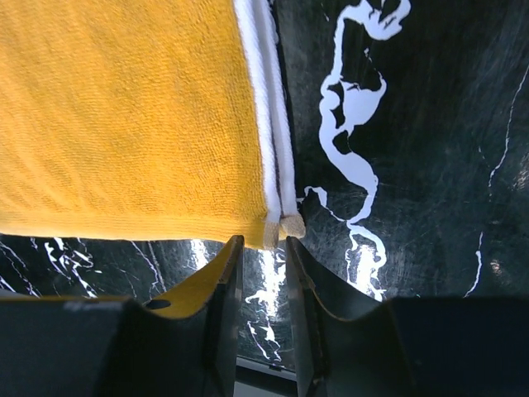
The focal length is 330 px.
1. Could you work out how far sideways the hand has to go to line up with the towel seen at column 144, row 124, in cm? Return JSON. Count right as positive.
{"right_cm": -5.4}
2. Given the gripper's current pointing direction, how far ahead of the fingertips is the towel seen at column 144, row 124, in cm? Return JSON.
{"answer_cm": 4.1}
